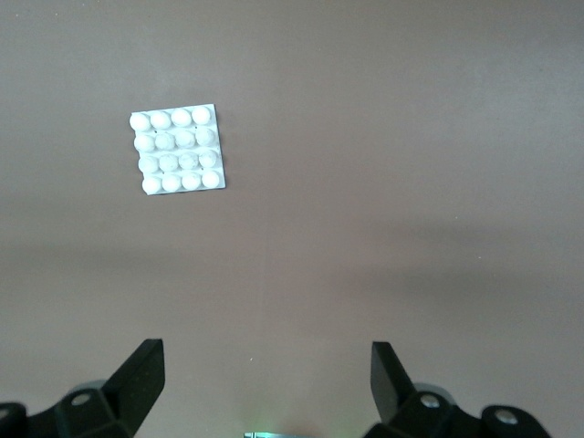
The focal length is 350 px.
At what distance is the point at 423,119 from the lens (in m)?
0.526

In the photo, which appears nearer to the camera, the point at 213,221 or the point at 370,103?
the point at 370,103

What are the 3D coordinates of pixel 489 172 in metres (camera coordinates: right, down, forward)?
(0.300, -0.073, 0.540)

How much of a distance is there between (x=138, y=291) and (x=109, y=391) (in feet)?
1.767

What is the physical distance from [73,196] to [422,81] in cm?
57.8

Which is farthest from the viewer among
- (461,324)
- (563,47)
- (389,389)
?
(461,324)

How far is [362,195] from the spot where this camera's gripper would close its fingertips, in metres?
0.421

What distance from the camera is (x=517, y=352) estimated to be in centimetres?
60.3

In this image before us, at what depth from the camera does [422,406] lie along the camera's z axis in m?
0.103

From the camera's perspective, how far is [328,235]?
572 mm

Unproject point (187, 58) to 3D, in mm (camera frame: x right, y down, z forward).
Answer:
(-159, -241, 523)

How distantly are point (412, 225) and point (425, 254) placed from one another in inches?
2.07

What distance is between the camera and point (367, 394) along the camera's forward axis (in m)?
0.634

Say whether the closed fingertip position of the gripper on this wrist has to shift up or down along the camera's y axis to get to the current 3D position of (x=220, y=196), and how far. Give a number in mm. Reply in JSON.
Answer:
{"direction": "up", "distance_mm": 98}

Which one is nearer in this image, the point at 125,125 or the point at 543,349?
the point at 125,125

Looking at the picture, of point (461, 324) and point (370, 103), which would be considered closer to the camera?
point (370, 103)

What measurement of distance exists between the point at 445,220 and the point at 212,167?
37.7 cm

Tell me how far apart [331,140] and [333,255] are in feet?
0.608

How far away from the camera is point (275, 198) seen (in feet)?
1.848

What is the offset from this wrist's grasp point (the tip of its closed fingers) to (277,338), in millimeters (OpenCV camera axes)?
(-18, 148, 454)

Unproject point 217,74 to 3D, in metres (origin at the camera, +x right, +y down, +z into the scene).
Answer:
(-0.115, -0.219, 0.526)

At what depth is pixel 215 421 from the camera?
2.172ft

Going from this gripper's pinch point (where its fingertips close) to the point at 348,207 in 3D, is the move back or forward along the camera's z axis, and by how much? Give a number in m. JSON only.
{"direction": "forward", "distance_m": 0.397}

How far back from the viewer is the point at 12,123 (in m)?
0.554

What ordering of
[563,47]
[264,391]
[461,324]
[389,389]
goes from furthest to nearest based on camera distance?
[264,391] → [461,324] → [563,47] → [389,389]

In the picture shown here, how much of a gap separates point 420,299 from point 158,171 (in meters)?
0.476

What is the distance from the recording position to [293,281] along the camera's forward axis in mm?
592
